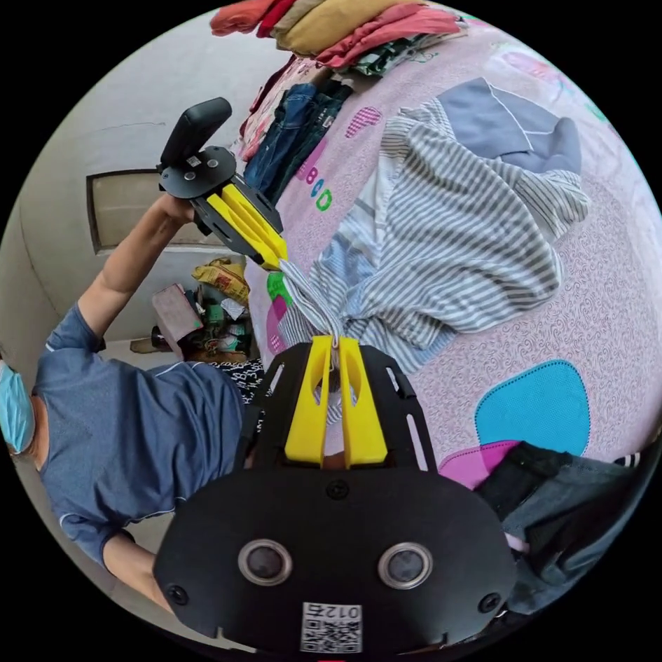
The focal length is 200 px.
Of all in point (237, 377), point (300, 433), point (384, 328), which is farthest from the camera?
point (237, 377)

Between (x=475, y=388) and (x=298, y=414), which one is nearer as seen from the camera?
(x=298, y=414)

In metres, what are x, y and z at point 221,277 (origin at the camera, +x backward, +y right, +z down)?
(-2.036, -1.259, -0.617)

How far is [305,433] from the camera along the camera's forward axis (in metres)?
0.064

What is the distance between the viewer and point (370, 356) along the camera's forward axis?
0.099 meters

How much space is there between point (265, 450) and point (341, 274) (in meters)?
0.267

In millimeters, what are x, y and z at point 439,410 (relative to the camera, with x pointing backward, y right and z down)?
(-209, 134, 97)

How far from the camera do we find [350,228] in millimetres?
272

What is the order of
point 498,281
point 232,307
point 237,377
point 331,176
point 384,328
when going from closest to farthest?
point 498,281 < point 384,328 < point 331,176 < point 237,377 < point 232,307

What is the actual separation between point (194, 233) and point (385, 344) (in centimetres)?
241.0

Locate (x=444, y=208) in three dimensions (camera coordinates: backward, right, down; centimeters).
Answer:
(-16.6, 12.0, -13.1)

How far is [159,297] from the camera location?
1740 millimetres

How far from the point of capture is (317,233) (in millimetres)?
357

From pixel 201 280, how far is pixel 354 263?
7.547 feet

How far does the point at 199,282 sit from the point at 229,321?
71.1 cm

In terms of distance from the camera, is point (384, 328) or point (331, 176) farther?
point (331, 176)

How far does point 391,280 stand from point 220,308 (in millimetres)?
2739

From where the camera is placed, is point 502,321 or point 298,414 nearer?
point 298,414

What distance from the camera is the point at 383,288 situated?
232mm

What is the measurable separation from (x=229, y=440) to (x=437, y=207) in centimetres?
61.0

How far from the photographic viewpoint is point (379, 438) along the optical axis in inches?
2.46

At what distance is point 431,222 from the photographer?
175mm

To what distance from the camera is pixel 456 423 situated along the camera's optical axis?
0.192m
